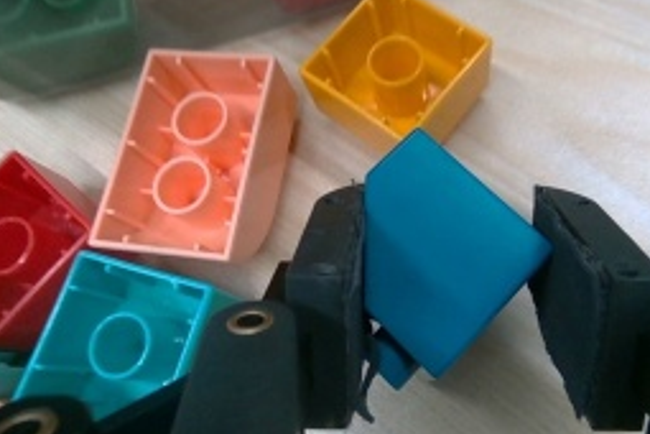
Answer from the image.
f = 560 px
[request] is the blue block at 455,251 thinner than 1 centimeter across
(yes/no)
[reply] No
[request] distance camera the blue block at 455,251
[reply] It's about 0.089 meters away.
